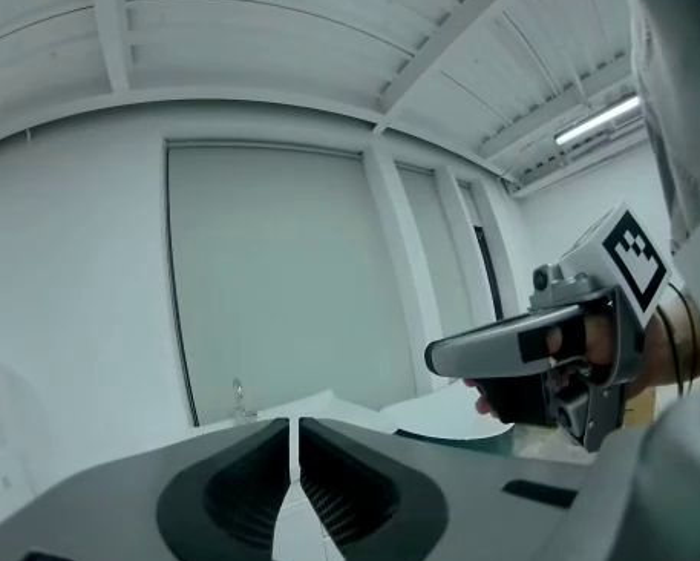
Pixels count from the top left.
**What's the range from the camera to the spot at pixel [172, 282], in feet?**
3.3 feet

**Depth difference? the spot at pixel [481, 183] vs. the spot at pixel [160, 201]. Report lengths in feet.**
7.1 feet

**Tell me if the spot at pixel [270, 288] is beyond 2 feet from the camera. Yes or no?**
yes

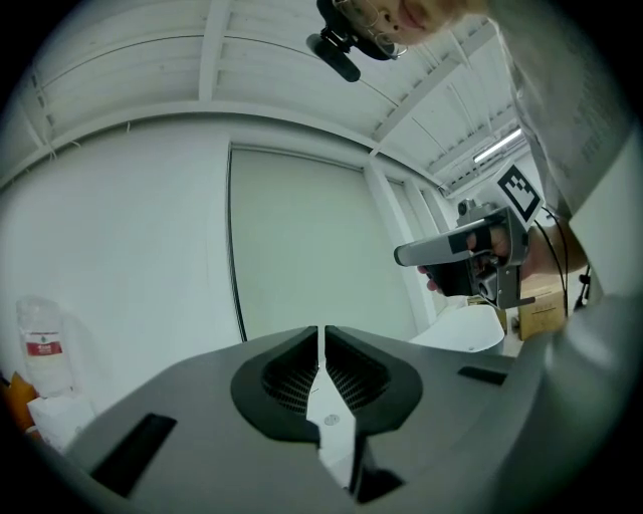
**What's the range from the camera to the spot at pixel [215, 263], in feet?**
2.1 feet

**Depth difference? the spot at pixel [401, 168] vs. the spot at pixel [278, 230]. Report lengths in feet.**
3.9 feet

**Tell me if the spot at pixel [225, 265] is beyond 5 feet from the camera. Yes or no?**
no

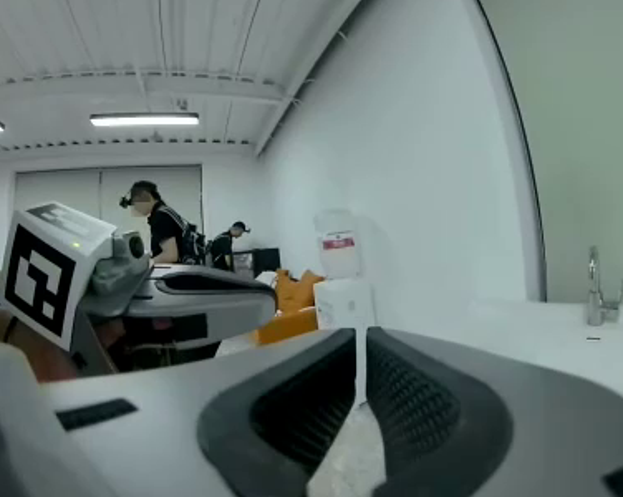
**What's the range from the camera to the spot at pixel [315, 98], in feet?**
7.1 feet

**Depth difference? the spot at pixel [270, 138] vs. the spot at pixel [400, 2]. Report lengths in feet.**
9.1 feet

**Tell me if the spot at pixel [227, 282] is beyond 0.46 feet from the camera. Yes or no?**
yes

